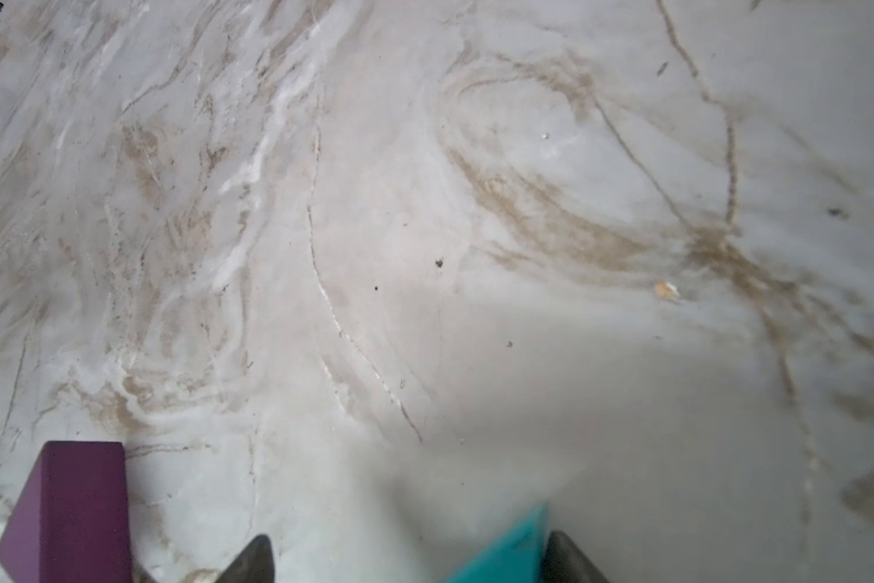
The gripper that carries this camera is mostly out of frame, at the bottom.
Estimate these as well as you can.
Along the tool axis, the purple block sits beyond the tool tip by three centimetres.
